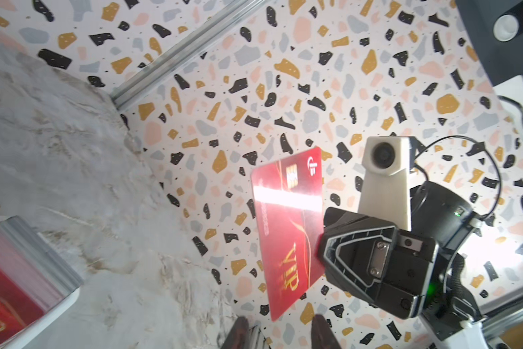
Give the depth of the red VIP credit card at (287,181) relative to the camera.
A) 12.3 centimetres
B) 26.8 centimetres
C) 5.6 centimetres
A) 12.3 centimetres

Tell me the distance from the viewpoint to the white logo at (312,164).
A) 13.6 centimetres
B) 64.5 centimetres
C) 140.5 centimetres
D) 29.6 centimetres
A) 13.6 centimetres

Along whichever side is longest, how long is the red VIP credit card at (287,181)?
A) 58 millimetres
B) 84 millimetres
B) 84 millimetres

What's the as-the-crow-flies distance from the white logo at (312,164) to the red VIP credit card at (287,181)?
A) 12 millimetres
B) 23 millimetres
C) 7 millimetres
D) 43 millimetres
B) 23 millimetres

